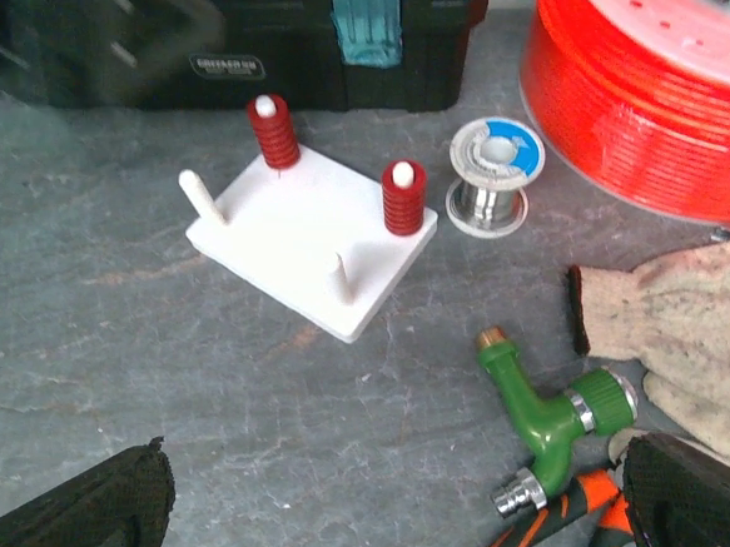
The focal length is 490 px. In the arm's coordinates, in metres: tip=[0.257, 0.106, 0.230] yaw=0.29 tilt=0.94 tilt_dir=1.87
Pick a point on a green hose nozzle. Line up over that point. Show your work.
Green hose nozzle: at (546, 419)
Where the gripper would land: (396, 520)
Gap right in the picture ≈ 0.090 m
Gap up in the picture ≈ 0.054 m
Picture right, in the arm's axes = (cos(yaw), sin(yaw)) = (cos(0.29), sin(0.29)) = (0.958, 0.286)
Picture up, in the arm's axes = (-sin(yaw), cos(yaw)) = (-0.286, 0.958)
Move = gap right × picture right + gap up × picture up = 0.090 × (0.958, 0.286) + 0.054 × (-0.286, 0.958) = (0.071, 0.077) m
Goal = tip + move = (0.257, 0.106) + (0.071, 0.077) = (0.328, 0.183) m
Length of the move = √(0.071² + 0.077²) = 0.105 m
Lined up to begin with (within 0.02 m)? 0.105 ≥ 0.02, so no
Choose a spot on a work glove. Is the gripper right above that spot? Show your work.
Work glove: at (709, 314)
Where the gripper would land: (396, 520)
Gap right in the picture ≈ 0.217 m
Gap up in the picture ≈ 0.128 m
Picture right, in the arm's axes = (cos(yaw), sin(yaw)) = (cos(0.29), sin(0.29)) = (0.958, 0.286)
Picture up, in the arm's axes = (-sin(yaw), cos(yaw)) = (-0.286, 0.958)
Move = gap right × picture right + gap up × picture up = 0.217 × (0.958, 0.286) + 0.128 × (-0.286, 0.958) = (0.171, 0.185) m
Goal = tip + move = (0.257, 0.106) + (0.171, 0.185) = (0.428, 0.291) m
Length of the move = √(0.171² + 0.185²) = 0.252 m
Lined up (within 0.02 m)? 0.252 ≥ 0.02, so no
